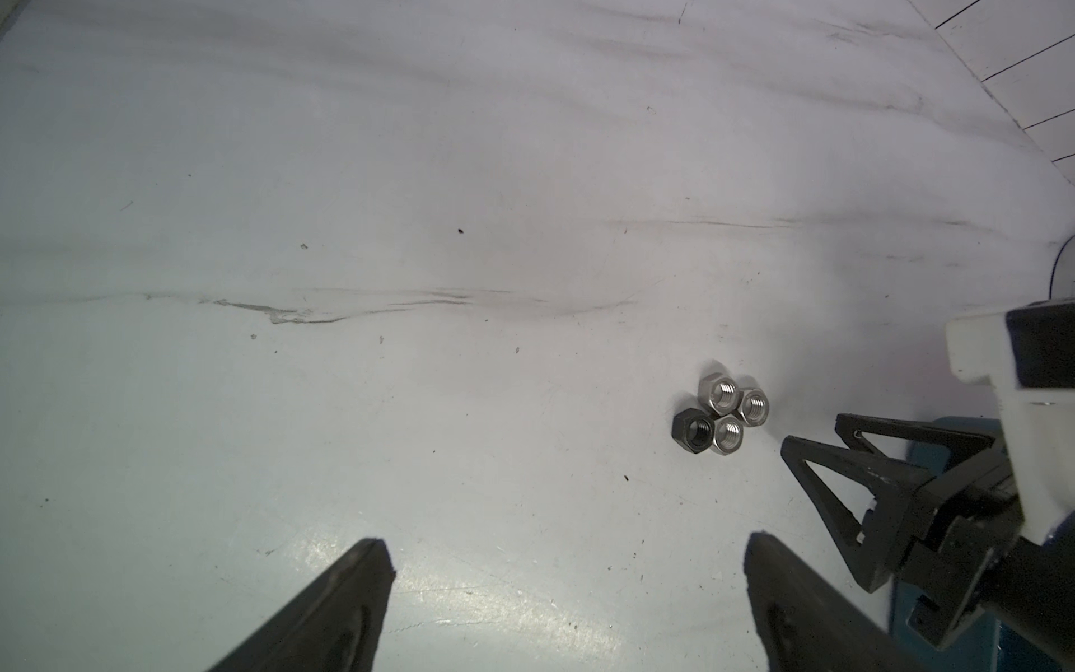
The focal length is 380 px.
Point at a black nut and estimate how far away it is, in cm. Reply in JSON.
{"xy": [692, 423], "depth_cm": 25.0}
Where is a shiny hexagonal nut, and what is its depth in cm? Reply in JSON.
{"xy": [718, 390], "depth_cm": 25.7}
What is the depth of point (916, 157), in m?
0.325
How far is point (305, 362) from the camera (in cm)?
18.5
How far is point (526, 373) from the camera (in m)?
0.218
